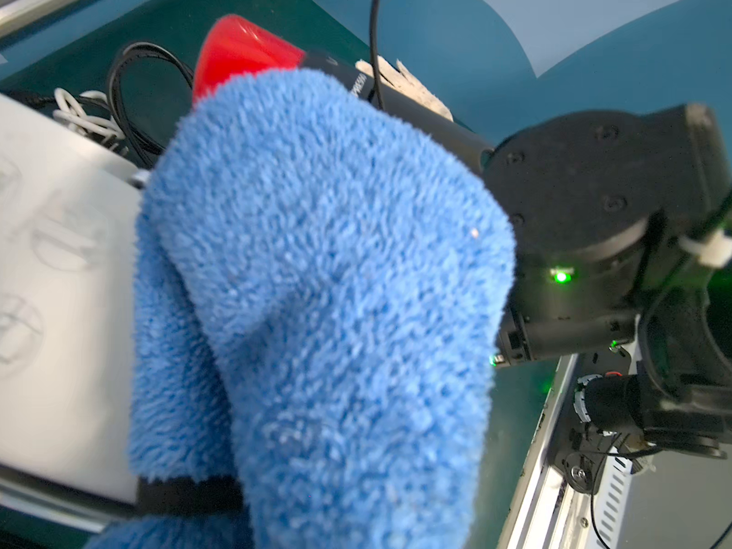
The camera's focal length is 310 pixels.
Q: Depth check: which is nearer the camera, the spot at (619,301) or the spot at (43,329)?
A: The spot at (43,329).
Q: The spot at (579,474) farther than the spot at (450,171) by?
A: Approximately 308mm.
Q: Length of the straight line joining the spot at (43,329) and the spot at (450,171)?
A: Approximately 103mm.
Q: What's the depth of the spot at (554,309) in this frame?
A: Approximately 129mm.
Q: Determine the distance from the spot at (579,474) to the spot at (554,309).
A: Approximately 353mm.
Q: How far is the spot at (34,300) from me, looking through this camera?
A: Approximately 74mm.
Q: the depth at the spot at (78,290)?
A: Approximately 79mm.
